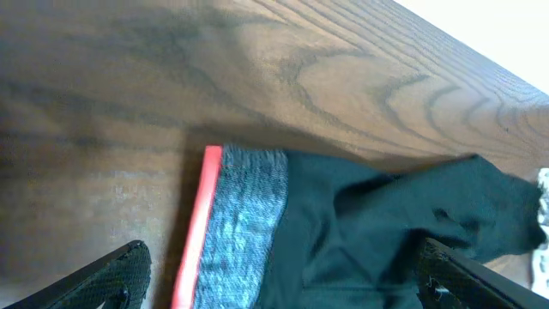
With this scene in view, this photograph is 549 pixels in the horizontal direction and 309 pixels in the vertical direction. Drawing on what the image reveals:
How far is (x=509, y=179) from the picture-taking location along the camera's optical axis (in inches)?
18.54

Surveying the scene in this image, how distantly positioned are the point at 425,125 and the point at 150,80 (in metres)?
0.285

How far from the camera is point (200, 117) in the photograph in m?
0.157

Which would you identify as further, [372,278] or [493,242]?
[493,242]

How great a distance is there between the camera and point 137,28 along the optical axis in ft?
0.454

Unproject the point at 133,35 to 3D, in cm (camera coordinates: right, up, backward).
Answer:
(-7.1, 5.9, -13.7)

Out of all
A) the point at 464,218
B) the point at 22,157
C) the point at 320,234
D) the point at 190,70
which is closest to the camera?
the point at 22,157

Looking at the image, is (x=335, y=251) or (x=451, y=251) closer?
(x=451, y=251)

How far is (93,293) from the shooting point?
0.225 feet

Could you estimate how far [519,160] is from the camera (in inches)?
20.87

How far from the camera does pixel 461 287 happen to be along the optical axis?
72 mm

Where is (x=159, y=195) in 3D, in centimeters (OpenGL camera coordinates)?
(-6.1, -2.1, -14.4)

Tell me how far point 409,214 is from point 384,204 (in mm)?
43

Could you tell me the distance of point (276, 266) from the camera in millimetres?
164

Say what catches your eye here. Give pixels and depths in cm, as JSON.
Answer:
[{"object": "grey-and-coral-red waistband", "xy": [244, 227], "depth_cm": 14.4}]

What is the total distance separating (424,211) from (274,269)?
182 mm

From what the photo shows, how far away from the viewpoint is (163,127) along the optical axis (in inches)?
5.73

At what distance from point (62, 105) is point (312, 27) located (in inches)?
6.59
